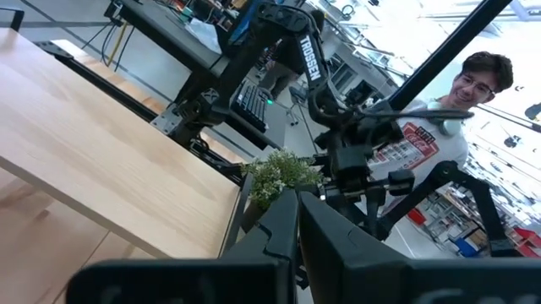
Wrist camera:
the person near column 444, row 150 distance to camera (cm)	123.9
